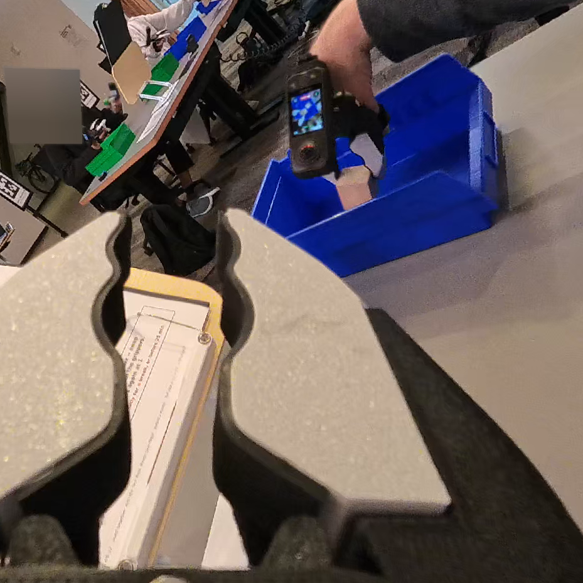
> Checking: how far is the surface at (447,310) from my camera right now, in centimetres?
It's 54.6 centimetres away.
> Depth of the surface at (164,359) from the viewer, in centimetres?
Estimated at 45.5 centimetres.
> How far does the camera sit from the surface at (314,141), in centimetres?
Depth: 52.0 centimetres.
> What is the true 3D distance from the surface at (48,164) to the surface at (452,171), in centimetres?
I'd say 309.1 centimetres.
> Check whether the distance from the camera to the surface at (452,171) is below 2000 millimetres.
yep
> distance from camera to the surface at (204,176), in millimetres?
Looks like 3742 millimetres.
